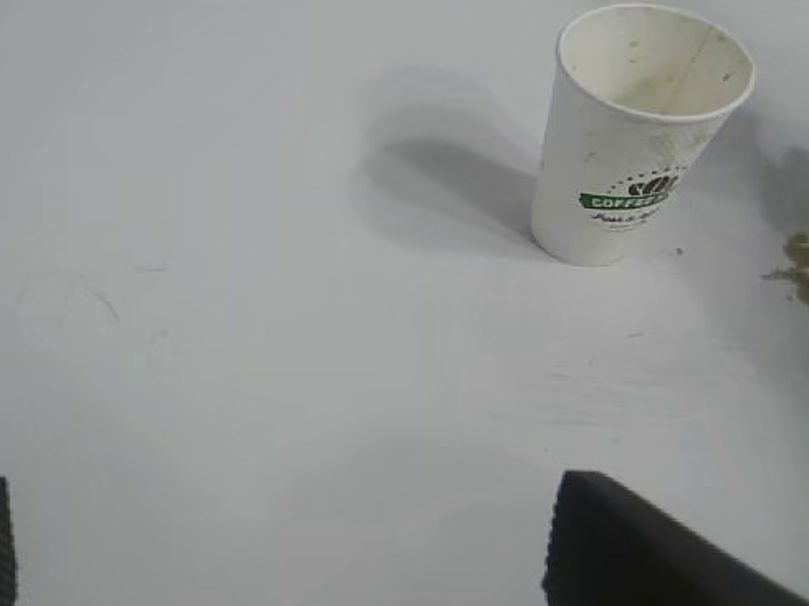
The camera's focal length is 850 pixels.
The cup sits 38.6 cm from the camera.
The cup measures 7.9 cm across.
